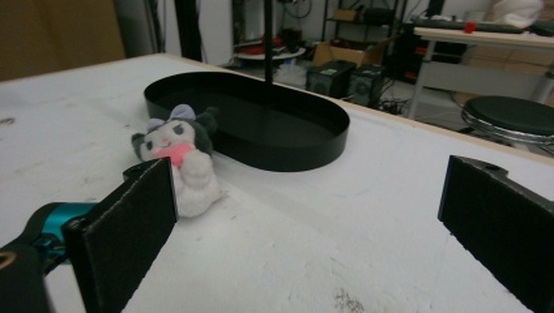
- I want to know how far the plush toy @ (x=179, y=157) is from the camera. I need it in millimeters. Reply in plain English.
- The range from the camera to the plush toy @ (x=179, y=157) is 212 millimetres.
- I want to know how far the tray @ (x=261, y=123) is from the camera. I need it in millimeters. Reply in plain English.
- The range from the camera to the tray @ (x=261, y=123) is 377 millimetres.
- I want to know how far the point at (x=320, y=282) is from the camera. I need it in millimeters. Reply in plain English.
- The range from the camera to the point at (x=320, y=282) is 185 millimetres.
- I want to know how far the point at (x=299, y=245) is from the camera. I need it in millimeters. Reply in plain English.
- The range from the camera to the point at (x=299, y=245) is 209 millimetres.
